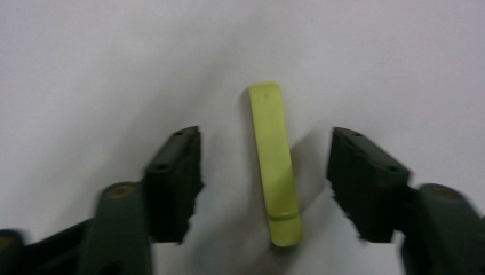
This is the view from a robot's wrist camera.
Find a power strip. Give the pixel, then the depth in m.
Power strip not found
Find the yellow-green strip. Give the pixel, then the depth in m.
(275, 166), 0.103 m
